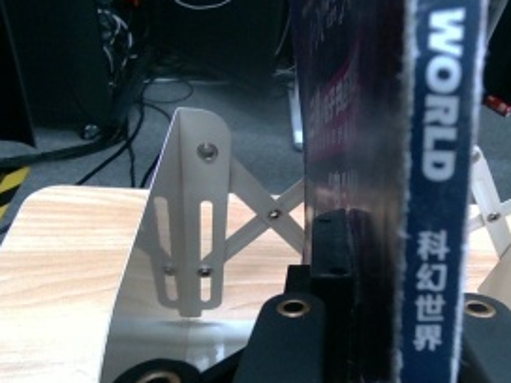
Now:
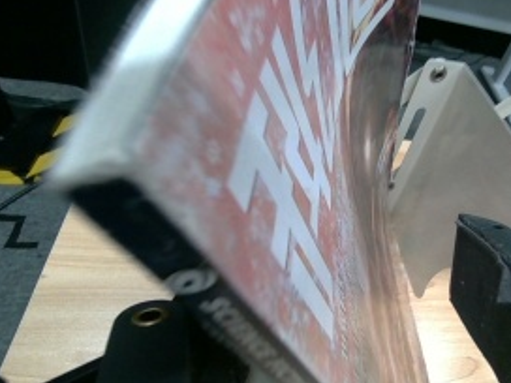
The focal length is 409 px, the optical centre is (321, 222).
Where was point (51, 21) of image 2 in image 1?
out of view
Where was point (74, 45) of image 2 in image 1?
[15, 103]
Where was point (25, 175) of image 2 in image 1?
out of view
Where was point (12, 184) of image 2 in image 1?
out of view
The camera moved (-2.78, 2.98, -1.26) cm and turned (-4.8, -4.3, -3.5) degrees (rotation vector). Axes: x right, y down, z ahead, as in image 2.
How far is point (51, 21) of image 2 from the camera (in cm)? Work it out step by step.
Match in image 1: out of view, so can't triangulate
Estimated depth ≈ 102.6 cm
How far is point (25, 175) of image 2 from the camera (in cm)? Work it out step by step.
Match in image 1: out of view, so can't triangulate
Estimated depth ≈ 105.0 cm
